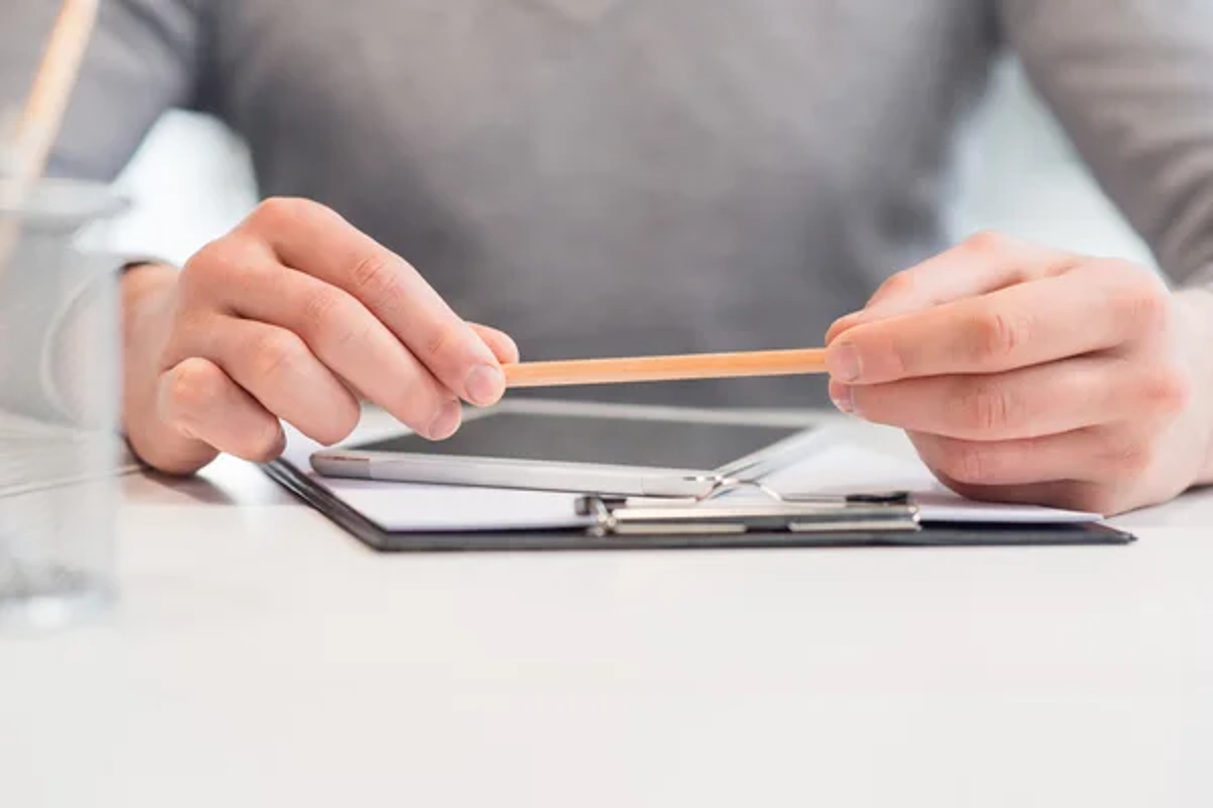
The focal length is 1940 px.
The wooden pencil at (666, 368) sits 60.4 cm from the camera.
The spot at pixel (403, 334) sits 61.8 cm from the camera.
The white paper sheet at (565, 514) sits 59.3 cm from the camera.
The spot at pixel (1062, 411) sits 60.9 cm from the camera.
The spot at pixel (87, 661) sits 48.7 cm from the camera.
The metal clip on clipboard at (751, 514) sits 59.6 cm from the camera.
